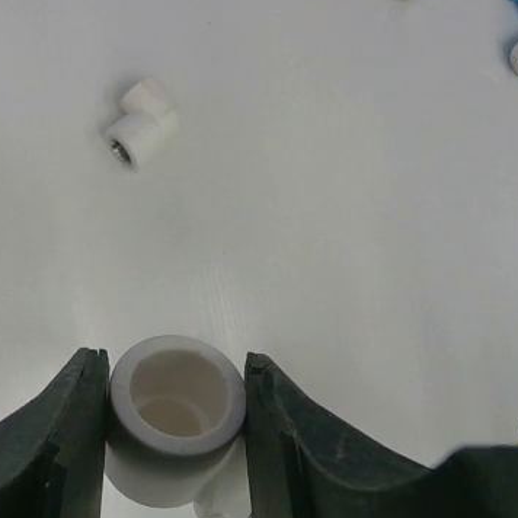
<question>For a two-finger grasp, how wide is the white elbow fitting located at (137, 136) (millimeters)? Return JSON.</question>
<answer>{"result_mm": 56}</answer>
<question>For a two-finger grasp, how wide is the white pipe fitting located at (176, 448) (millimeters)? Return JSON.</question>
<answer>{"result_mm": 29}</answer>
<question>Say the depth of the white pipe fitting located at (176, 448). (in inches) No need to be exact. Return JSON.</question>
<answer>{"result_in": 5}</answer>
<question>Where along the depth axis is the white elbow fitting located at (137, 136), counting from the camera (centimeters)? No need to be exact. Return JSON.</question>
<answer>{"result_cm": 40}</answer>
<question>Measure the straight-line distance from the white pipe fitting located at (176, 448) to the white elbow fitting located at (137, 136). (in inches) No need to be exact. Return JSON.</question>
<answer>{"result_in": 12}</answer>
